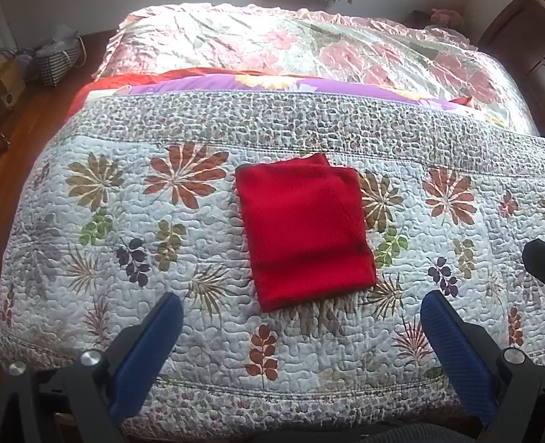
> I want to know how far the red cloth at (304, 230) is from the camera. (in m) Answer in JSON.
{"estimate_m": 0.540}
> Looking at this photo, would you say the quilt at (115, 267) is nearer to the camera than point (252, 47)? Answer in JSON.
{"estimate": true}
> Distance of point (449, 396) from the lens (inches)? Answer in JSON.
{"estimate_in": 18.8}
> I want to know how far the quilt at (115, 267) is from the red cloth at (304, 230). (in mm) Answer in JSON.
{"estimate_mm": 363}
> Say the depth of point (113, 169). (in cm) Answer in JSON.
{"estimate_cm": 59.6}
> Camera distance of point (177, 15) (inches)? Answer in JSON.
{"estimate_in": 45.6}
